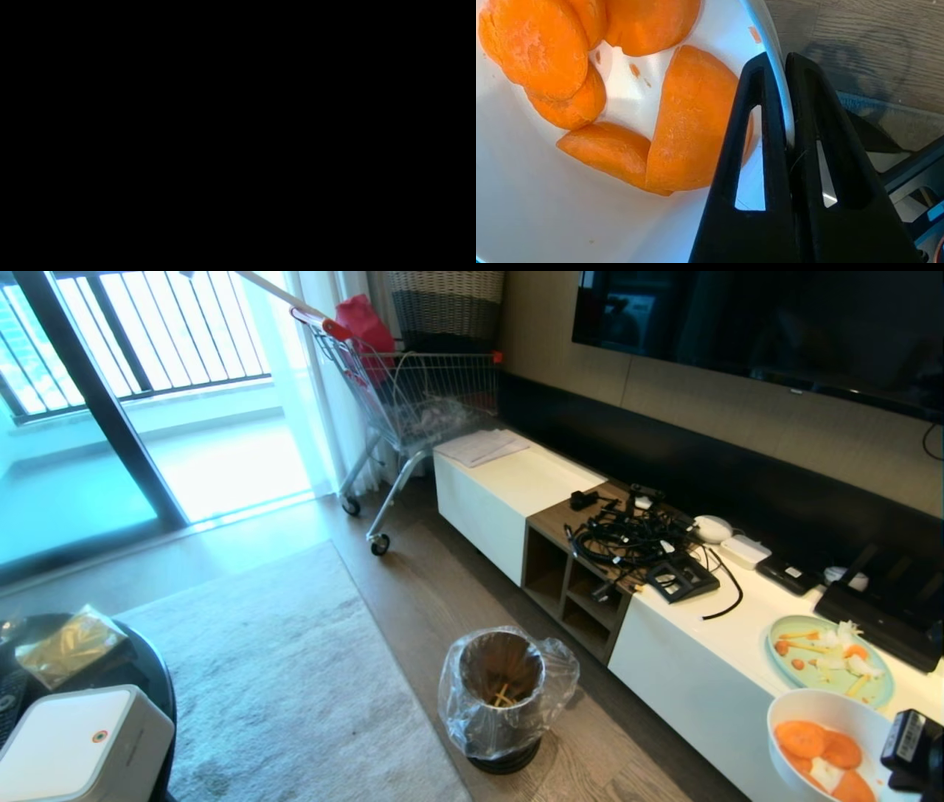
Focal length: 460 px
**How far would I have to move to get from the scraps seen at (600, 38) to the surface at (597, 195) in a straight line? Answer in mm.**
60 mm

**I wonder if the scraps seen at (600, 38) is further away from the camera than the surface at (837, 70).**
no

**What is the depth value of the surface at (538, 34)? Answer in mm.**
143 mm

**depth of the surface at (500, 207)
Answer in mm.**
167 mm

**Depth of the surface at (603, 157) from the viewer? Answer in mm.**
169 mm

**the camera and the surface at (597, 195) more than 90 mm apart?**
yes

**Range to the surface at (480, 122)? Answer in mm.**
162 mm

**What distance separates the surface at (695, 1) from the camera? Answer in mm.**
144 mm

